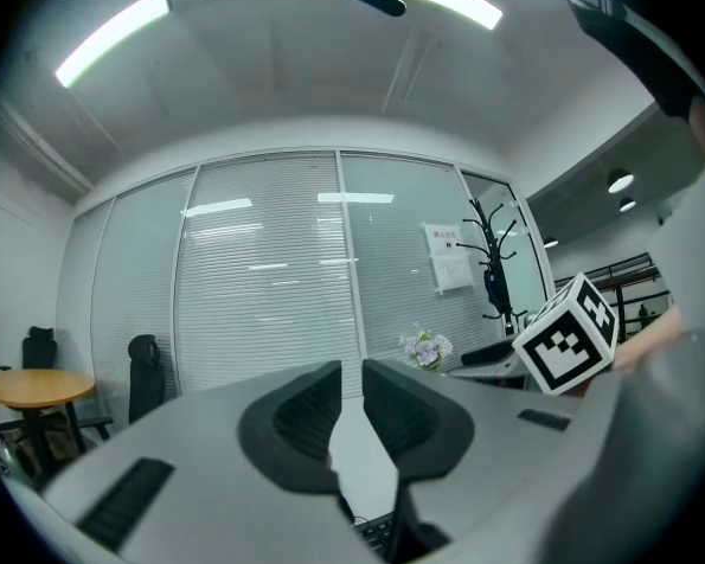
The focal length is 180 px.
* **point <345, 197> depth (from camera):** 105.7 centimeters.
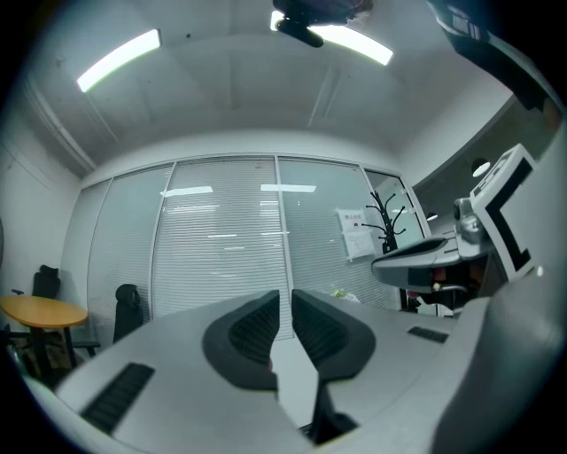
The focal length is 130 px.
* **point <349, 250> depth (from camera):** 104.8 centimeters.
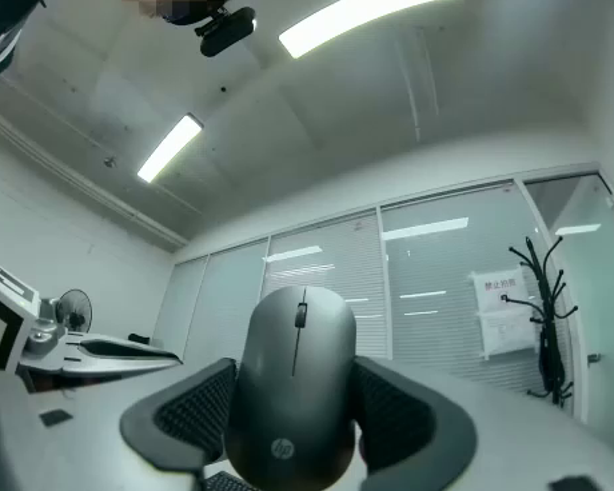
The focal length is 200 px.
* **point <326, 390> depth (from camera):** 7.5 centimeters.
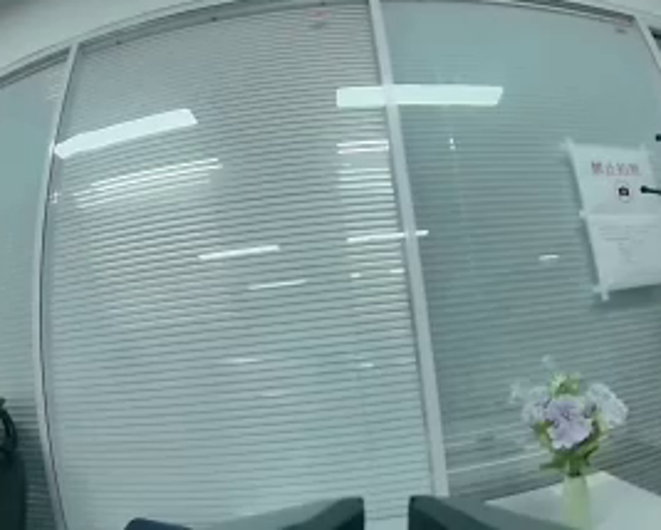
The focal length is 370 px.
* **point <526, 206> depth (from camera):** 93.8 centimeters.
